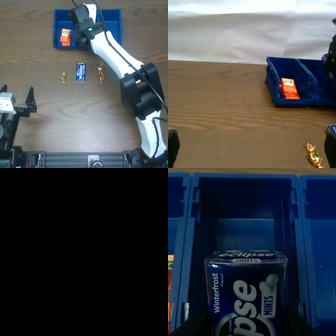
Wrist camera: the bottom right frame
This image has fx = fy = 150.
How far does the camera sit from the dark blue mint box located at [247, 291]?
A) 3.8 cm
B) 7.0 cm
B)
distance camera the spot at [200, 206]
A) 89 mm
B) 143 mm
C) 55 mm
B)
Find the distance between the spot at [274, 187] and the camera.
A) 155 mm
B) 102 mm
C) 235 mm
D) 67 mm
A)
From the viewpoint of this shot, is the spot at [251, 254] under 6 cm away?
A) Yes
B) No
B)
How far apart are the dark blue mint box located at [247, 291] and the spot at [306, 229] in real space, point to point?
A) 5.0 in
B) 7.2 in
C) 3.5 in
C)
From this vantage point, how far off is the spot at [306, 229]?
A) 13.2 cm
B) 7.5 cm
A)
